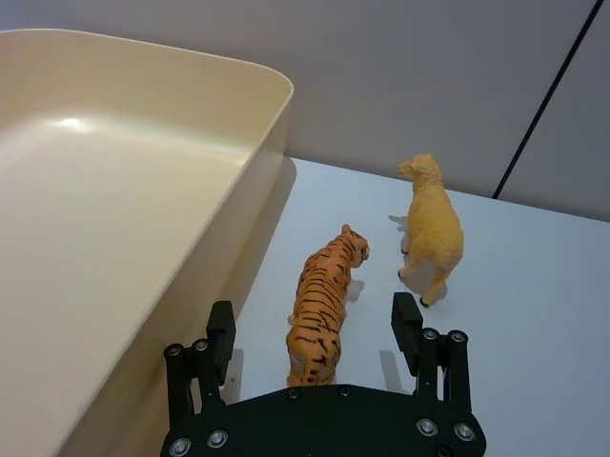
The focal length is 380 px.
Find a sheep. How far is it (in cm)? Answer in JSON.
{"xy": [431, 229], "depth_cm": 22.7}
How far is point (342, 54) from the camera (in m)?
0.310
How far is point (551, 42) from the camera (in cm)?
28.0
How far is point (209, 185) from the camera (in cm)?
31.4
